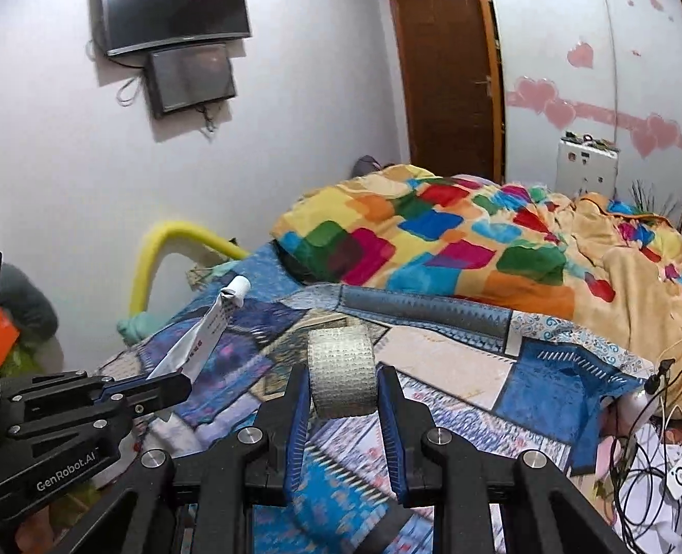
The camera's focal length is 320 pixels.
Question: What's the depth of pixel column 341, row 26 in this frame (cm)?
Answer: Roughly 173.3 cm.

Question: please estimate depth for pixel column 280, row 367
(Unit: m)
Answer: It's about 0.504 m away.

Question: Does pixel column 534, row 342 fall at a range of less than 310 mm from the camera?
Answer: No.

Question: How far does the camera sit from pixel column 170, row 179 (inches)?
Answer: 44.0 in or so.

